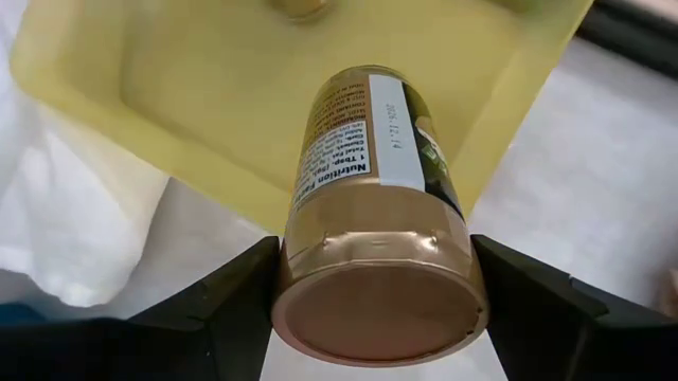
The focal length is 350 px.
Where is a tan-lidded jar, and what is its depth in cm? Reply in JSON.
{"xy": [379, 306], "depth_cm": 8.8}
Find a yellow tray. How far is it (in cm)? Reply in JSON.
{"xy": [192, 77], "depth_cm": 24.6}
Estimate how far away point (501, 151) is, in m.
0.17
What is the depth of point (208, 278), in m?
0.07
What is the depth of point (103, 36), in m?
0.22
